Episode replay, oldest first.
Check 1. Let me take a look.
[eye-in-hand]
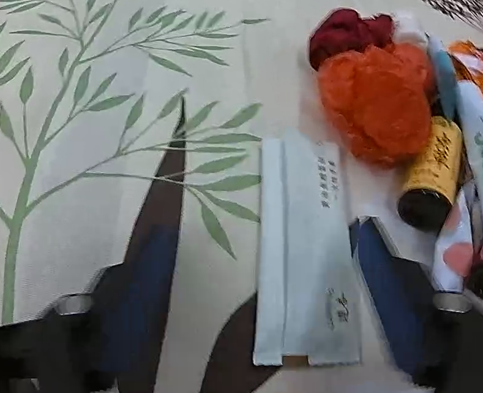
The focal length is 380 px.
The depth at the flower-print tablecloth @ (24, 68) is six inches.
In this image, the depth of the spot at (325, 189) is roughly six inches.
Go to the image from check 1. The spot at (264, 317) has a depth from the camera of five inches.
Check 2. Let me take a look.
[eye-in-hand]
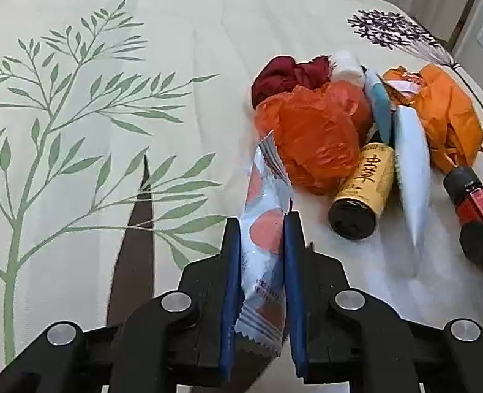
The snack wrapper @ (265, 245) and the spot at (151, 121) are five inches apart.
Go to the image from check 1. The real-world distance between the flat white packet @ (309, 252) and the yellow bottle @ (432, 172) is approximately two inches.
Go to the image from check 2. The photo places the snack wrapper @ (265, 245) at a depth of four inches.
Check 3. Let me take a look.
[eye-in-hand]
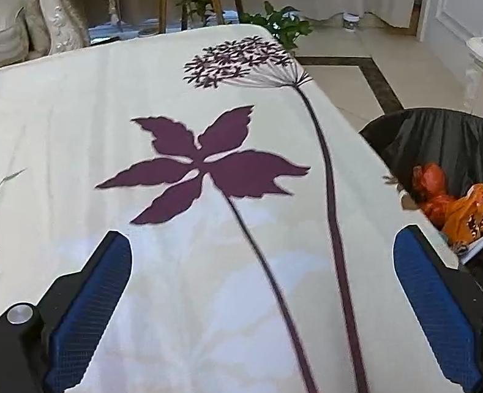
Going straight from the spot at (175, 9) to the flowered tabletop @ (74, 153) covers fifty-six inches.
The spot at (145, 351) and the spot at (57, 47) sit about fifty-two inches from each other.
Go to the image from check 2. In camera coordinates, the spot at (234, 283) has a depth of four inches.
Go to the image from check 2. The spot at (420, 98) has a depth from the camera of seven inches.
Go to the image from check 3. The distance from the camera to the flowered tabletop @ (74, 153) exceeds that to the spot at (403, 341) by four inches.
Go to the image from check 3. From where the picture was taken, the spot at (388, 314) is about six inches away.
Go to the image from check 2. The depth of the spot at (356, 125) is seven inches.
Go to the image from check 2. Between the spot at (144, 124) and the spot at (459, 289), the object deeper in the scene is the spot at (144, 124).
